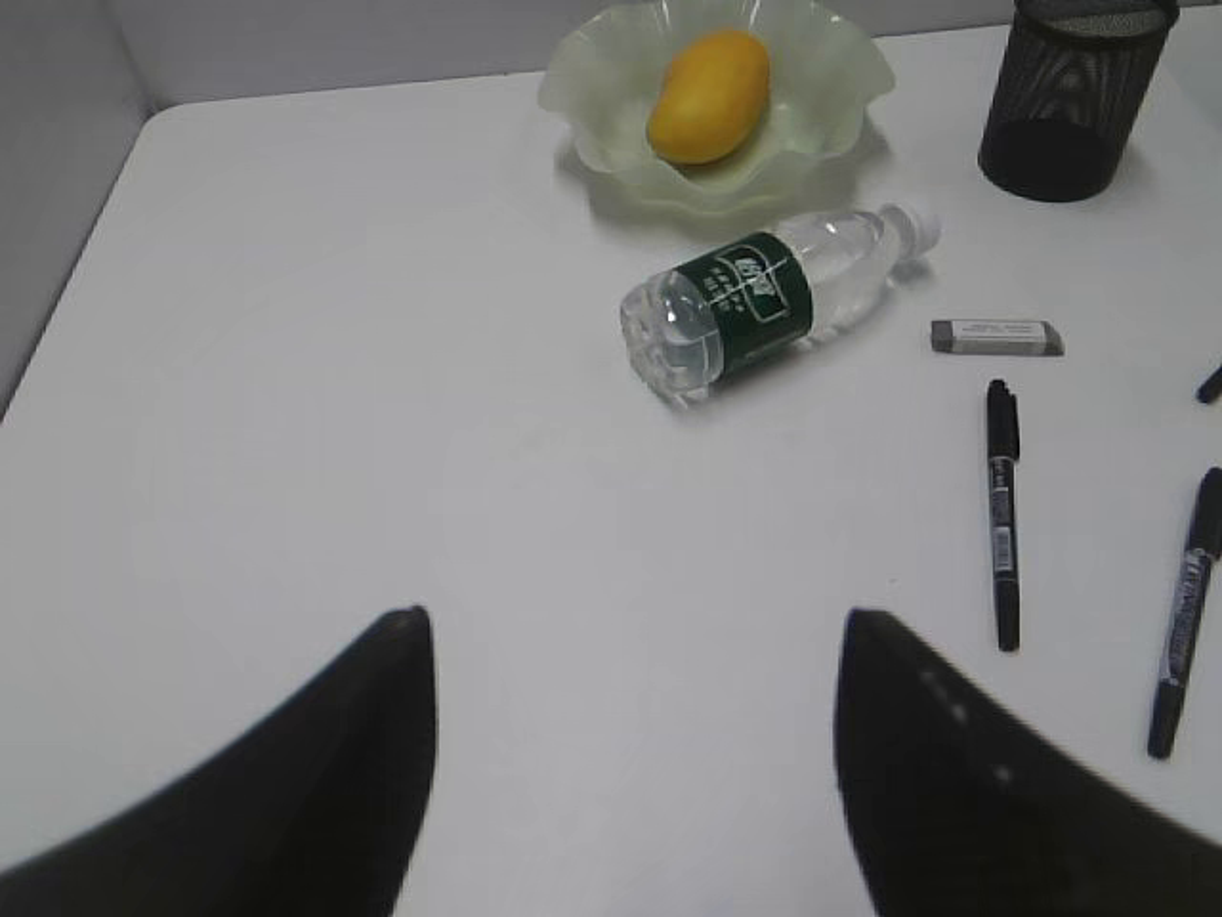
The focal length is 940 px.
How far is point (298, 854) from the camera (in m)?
0.076
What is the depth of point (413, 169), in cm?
61.5
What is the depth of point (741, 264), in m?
0.443
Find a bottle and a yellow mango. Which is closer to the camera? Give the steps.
Bottle: pixel (804, 277), depth ≈ 44.8 cm
Yellow mango: pixel (715, 86), depth ≈ 56.2 cm
Compare the depths: 44.8 < 56.2
Closer: bottle
